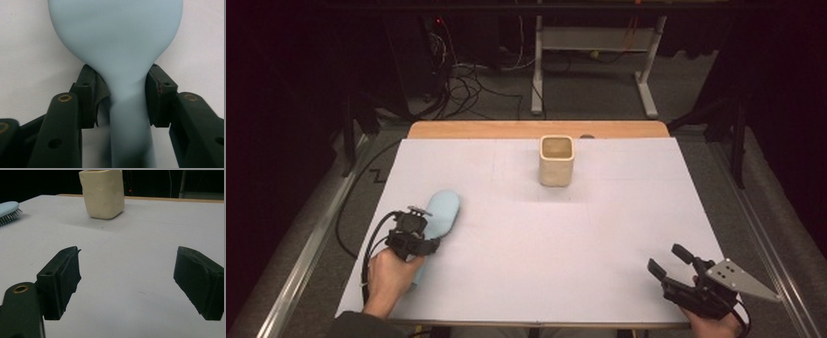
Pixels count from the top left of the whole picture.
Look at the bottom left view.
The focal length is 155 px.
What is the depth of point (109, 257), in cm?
24.7
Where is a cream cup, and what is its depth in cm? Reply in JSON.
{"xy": [103, 192], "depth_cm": 33.1}
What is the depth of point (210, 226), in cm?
29.5
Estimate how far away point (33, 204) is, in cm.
58.4
